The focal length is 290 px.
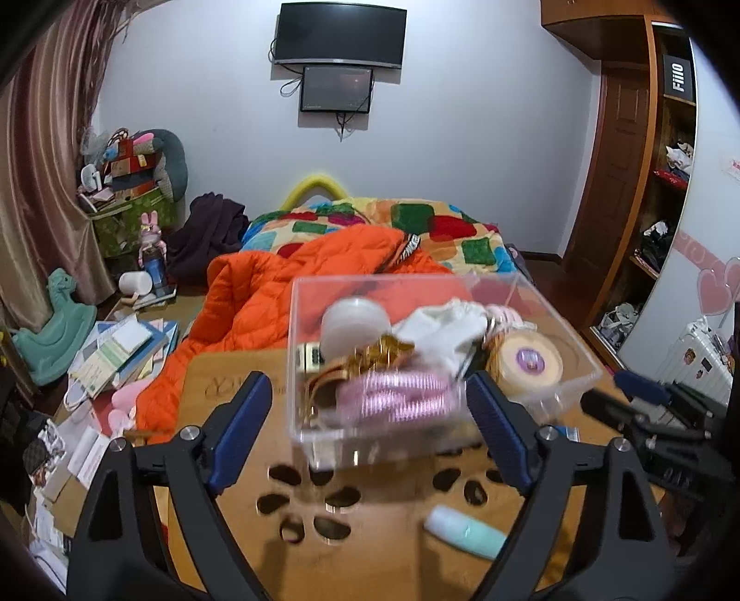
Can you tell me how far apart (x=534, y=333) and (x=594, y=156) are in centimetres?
246.0

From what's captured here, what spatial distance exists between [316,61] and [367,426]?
172.4 centimetres

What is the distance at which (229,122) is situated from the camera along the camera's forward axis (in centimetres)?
129.7

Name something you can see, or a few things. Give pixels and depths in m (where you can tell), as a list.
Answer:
- wooden worktop (241, 370)
- white jar (354, 324): 0.229 m
- clear bin (416, 287)

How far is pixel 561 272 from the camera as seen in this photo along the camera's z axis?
2.08m

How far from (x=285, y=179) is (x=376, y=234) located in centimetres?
140.5

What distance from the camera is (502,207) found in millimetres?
1919

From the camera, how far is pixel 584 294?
6.001ft

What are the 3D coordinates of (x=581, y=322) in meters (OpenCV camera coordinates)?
(1.418, 0.160, 1.525)

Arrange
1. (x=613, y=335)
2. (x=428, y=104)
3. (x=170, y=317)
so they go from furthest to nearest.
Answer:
(x=428, y=104)
(x=613, y=335)
(x=170, y=317)

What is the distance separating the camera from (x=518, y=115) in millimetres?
1489

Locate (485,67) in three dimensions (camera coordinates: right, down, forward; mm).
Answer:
(750, -1505, 1277)

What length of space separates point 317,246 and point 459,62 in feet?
5.76

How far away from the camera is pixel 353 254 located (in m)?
0.40

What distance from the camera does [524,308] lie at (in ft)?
0.96

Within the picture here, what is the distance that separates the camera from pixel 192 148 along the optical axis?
1315 mm

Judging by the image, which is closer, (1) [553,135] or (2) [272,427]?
(2) [272,427]

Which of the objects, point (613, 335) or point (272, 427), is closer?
point (272, 427)
